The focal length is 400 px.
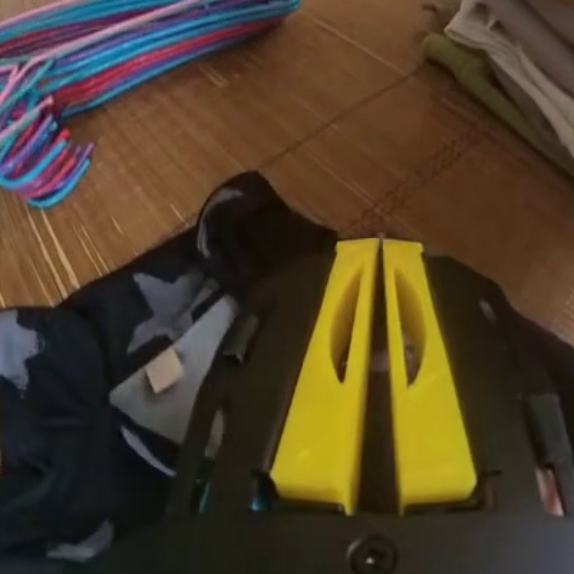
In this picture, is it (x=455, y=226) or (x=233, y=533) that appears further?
(x=455, y=226)

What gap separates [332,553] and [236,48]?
1.504 ft

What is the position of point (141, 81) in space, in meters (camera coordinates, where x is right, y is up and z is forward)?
(-0.162, 0.206, 0.385)

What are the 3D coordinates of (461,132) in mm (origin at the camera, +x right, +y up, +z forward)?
(152, 138, 320)

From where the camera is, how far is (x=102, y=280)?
0.943 feet

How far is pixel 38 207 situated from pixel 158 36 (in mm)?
185

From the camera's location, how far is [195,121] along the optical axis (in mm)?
357

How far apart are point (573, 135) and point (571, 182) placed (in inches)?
1.98

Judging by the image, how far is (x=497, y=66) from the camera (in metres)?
0.29

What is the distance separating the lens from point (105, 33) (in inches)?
11.41

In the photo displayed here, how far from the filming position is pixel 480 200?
29.2 centimetres

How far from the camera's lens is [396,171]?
12.24 inches

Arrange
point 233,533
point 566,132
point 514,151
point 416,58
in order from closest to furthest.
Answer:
point 233,533, point 566,132, point 514,151, point 416,58

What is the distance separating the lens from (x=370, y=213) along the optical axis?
0.30 meters

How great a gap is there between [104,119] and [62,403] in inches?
10.55

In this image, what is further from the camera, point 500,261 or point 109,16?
point 109,16

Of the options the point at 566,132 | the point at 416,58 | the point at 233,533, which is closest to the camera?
the point at 233,533

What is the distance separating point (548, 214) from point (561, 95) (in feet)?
0.34

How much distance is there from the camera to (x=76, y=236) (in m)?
0.32

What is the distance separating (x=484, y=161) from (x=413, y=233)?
10.2 cm

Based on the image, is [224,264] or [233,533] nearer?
[233,533]

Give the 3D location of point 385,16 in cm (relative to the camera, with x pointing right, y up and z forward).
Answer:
(10.2, 31.8, 40.2)

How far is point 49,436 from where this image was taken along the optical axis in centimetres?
24.3
